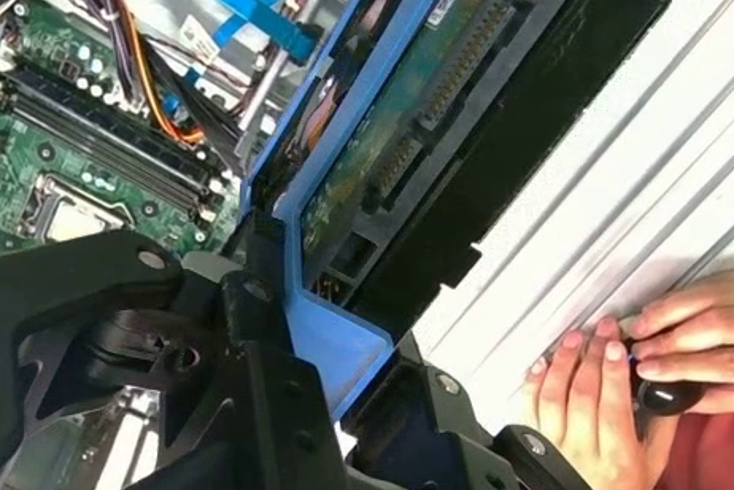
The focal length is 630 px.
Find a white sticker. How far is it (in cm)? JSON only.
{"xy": [194, 35], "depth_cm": 33.5}
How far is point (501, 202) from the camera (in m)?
0.118
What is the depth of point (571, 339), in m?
0.475
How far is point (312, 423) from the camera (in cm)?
8.7
